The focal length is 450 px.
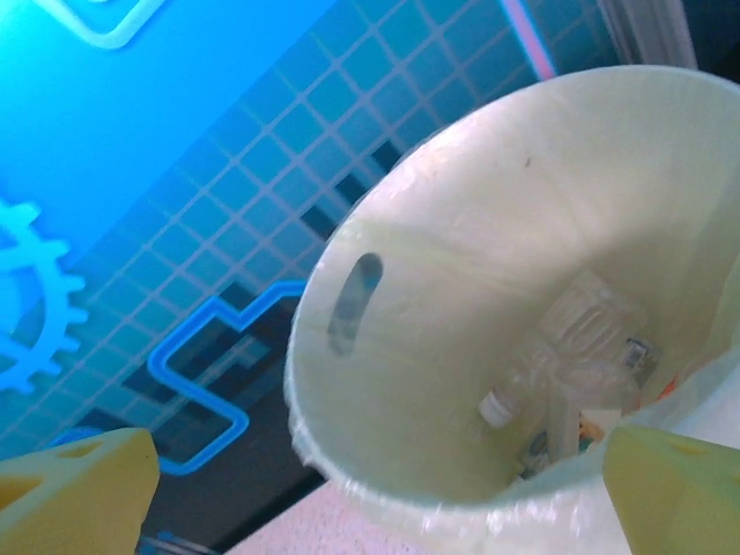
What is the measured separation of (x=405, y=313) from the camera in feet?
1.193

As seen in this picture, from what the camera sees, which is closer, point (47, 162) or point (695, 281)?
point (695, 281)

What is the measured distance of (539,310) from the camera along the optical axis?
38.7 centimetres

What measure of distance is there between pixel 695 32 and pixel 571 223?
178 millimetres

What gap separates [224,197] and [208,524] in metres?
0.481

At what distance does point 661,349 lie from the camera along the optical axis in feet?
1.190

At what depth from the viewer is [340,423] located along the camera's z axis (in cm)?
26.7

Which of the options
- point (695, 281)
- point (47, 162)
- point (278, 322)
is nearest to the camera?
point (695, 281)

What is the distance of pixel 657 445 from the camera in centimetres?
7.9

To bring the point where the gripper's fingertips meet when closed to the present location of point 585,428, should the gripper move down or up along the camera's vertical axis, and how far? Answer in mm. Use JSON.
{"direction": "down", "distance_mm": 65}

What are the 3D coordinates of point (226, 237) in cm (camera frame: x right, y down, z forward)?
(-13.1, -4.0, 40.7)

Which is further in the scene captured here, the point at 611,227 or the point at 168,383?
the point at 168,383

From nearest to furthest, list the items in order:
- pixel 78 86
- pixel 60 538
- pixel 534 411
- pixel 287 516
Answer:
1. pixel 60 538
2. pixel 78 86
3. pixel 534 411
4. pixel 287 516

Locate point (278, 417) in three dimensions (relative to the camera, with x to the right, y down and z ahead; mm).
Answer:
(-112, 163, 542)

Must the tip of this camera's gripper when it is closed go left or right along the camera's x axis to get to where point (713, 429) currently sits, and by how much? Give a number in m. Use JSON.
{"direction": "right", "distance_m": 0.098}

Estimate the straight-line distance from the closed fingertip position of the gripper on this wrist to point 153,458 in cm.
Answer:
4.7

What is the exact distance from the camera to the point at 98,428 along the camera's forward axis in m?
0.492

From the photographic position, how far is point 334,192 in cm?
40.6

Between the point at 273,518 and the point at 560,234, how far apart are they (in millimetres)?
539

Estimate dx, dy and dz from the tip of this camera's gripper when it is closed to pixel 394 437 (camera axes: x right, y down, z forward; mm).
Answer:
(15, 72, 217)

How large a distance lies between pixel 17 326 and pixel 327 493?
39.8 centimetres

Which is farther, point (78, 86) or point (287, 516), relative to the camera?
point (287, 516)

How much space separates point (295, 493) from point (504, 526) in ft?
1.789

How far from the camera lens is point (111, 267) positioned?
40.0 cm

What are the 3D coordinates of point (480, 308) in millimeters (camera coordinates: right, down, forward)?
(92, 22, 383)

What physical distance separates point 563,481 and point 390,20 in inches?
13.01

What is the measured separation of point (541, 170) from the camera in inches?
12.90
